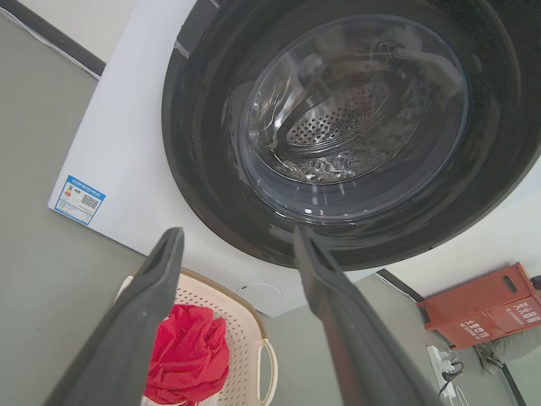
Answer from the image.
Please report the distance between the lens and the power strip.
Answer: About 1.253 metres.
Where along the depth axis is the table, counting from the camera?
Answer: Can't see any table.
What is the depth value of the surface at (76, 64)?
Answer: About 0.789 metres.
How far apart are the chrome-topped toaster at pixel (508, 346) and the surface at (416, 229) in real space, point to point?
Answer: Chrome-topped toaster not visible.
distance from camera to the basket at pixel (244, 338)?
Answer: About 0.534 metres.
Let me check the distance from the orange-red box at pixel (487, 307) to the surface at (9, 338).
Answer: About 1.696 metres.
